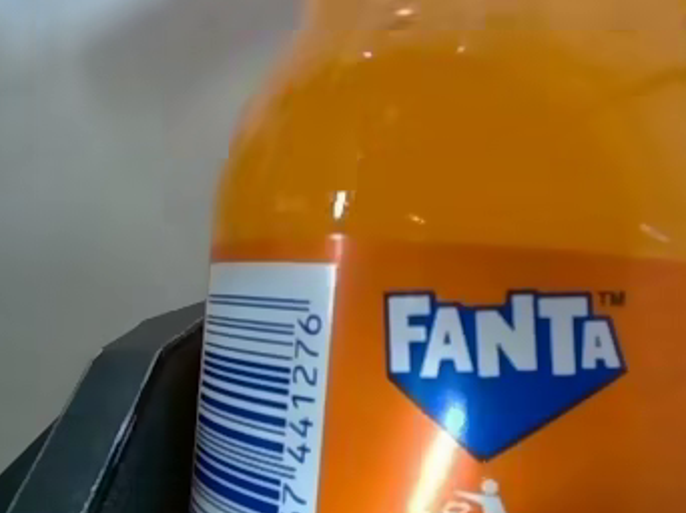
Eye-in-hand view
Report the depth value at the surface at (165,319). Answer in cm. Just the number. 8.4
Report the depth value at the surface at (606,447). Answer in cm. Just the number. 5.7
Report the depth value at the surface at (167,397). Answer in cm. Just the number. 7.4
Report the depth value at the surface at (233,237). Answer in cm. Just the number. 7.1
Report the depth value at the surface at (263,429). Answer in cm. Just the number. 6.4
Report the depth value at the surface at (462,237). Answer in cm. Just the number. 6.1
So how far away from us is the surface at (388,379) in this picture? Answer in cm. Just the number. 6.0
